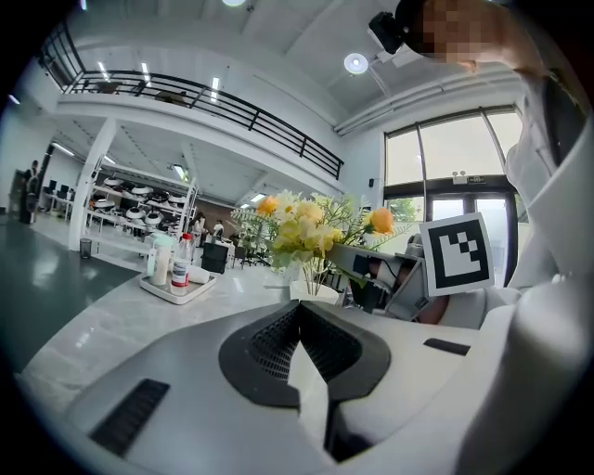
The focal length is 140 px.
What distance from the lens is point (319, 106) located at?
4.840 metres

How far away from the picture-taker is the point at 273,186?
19.870 feet

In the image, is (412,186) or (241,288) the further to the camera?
(412,186)

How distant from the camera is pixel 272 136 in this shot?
3982 mm

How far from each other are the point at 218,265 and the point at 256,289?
345.1 cm

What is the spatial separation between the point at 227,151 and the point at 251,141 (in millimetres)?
709

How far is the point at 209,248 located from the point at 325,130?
631.1 cm

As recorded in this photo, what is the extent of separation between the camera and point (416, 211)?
3404 millimetres

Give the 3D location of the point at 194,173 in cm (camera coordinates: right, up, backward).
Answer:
(-491.5, 272.2, -530.3)

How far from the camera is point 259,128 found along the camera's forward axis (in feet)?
12.205

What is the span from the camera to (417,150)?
3.450 metres

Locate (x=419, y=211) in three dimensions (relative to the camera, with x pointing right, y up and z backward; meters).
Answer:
(3.421, 0.597, -3.314)

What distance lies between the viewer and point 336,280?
158.65 inches

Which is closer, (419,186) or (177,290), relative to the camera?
(177,290)

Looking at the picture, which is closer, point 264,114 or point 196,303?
point 196,303

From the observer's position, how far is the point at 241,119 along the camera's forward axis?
3416mm

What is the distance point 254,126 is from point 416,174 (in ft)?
17.089

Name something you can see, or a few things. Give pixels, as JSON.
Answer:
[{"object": "vase", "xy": [314, 289]}]
